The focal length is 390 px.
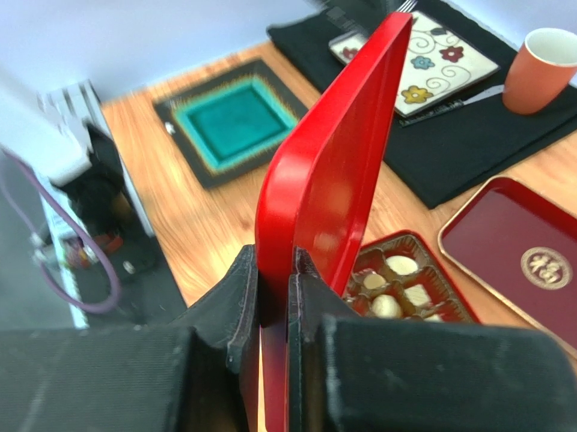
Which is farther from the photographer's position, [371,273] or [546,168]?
[546,168]

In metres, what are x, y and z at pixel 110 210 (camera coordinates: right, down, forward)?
(-0.214, -0.007, 0.456)

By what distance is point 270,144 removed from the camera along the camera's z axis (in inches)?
23.45

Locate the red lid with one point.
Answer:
(335, 171)

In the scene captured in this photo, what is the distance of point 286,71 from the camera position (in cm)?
69.8

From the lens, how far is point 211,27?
2.395 ft

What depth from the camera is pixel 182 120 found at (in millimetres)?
620

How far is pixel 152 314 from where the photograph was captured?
18.46 inches

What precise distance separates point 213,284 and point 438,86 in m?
0.48

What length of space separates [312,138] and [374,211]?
1.456 feet

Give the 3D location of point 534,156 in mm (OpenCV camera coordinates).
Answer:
(365, -88, 587)

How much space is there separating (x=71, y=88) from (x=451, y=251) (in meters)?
0.69

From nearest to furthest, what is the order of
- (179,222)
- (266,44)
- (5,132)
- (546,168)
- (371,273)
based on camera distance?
(5,132) → (371,273) → (179,222) → (546,168) → (266,44)

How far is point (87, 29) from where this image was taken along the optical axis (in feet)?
2.09

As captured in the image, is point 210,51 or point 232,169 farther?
point 210,51

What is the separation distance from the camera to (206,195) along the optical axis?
56.2 centimetres

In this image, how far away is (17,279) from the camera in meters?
0.49

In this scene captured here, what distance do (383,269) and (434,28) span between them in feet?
1.72
